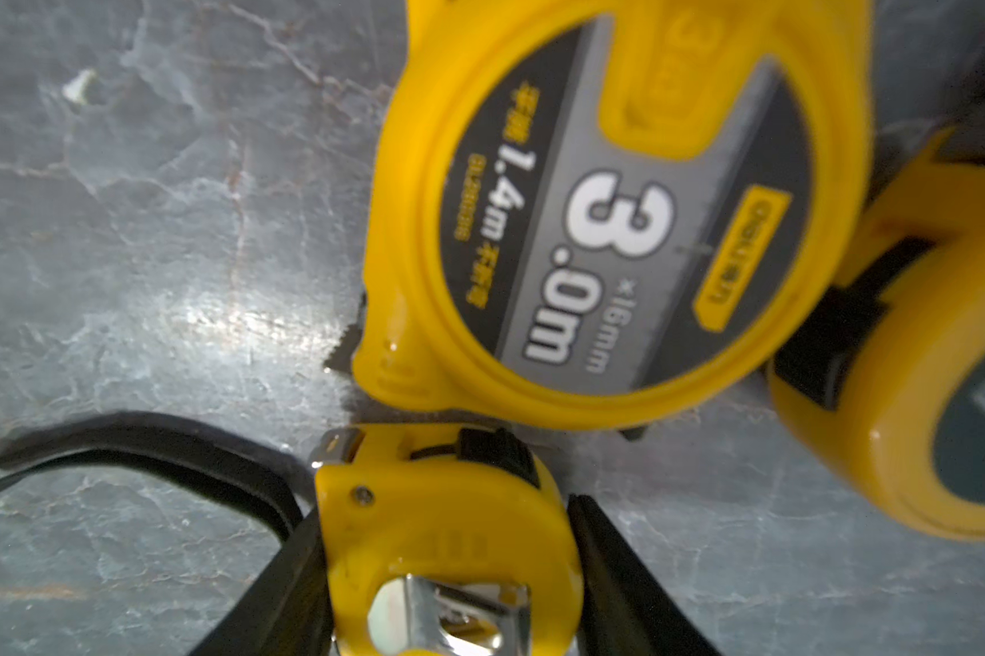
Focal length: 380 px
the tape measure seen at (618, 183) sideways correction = 0.7 in to the right.
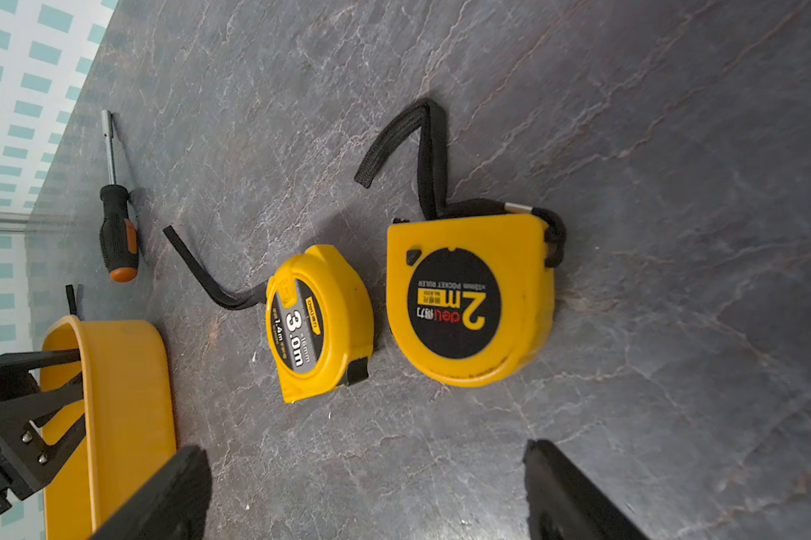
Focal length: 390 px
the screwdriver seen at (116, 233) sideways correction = 9.4 in to the left.
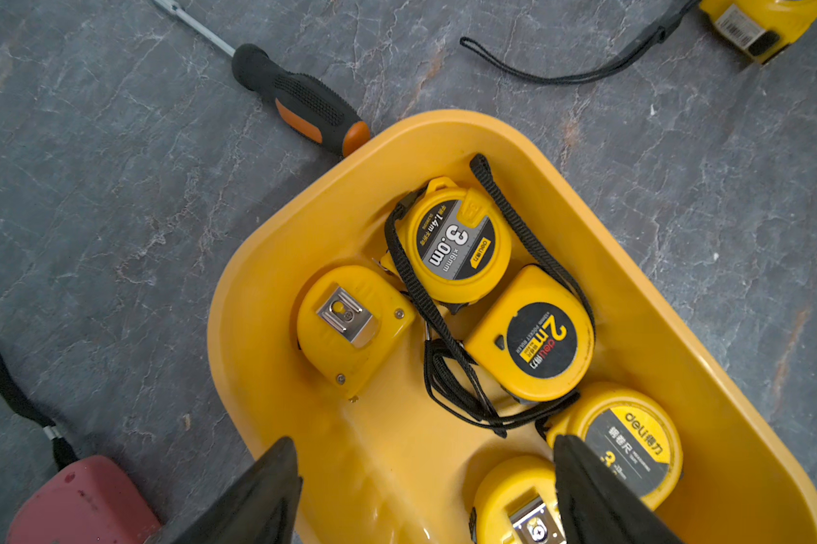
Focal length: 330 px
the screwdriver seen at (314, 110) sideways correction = 2.4 in to the left.
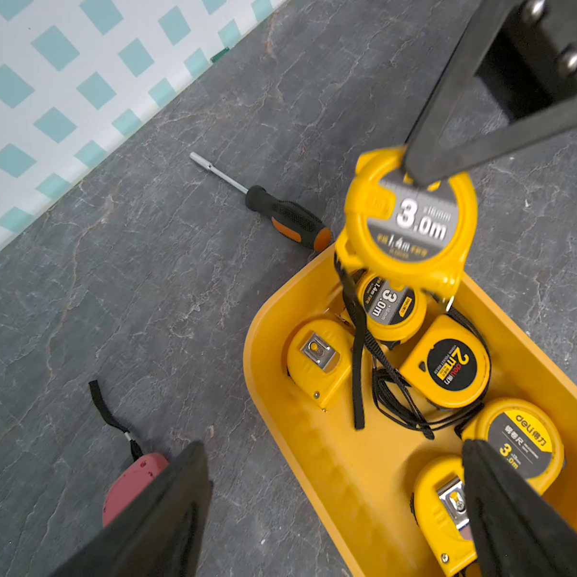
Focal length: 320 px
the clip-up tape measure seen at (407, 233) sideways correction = 1.1 in to the right.
